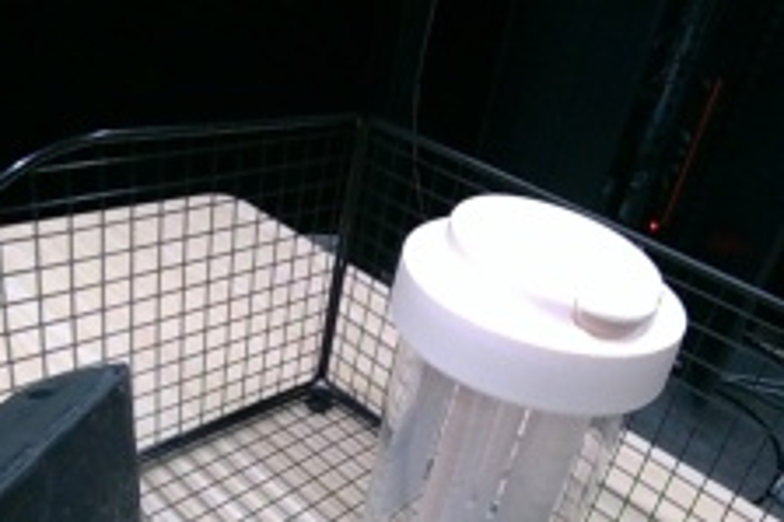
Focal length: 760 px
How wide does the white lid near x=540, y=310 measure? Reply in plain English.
The white lid near x=540, y=310 measures 7.7cm across.

